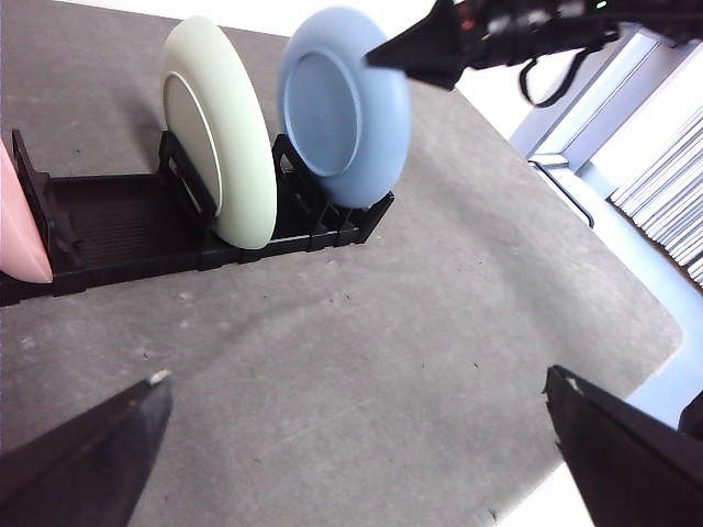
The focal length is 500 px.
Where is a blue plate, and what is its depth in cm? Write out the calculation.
Position in the image: (345, 109)
Edges: (304, 23), (389, 189)
Size in the image = sqrt((389 - 304)^2 + (189 - 23)^2) = 186 px
True size ≈ 17.0 cm
Distance = focal length * true size / size in the image = 500 * 17.0 / 186 = 45.7 cm
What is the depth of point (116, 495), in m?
0.100
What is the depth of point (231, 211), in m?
0.404
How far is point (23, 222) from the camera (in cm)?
29.5
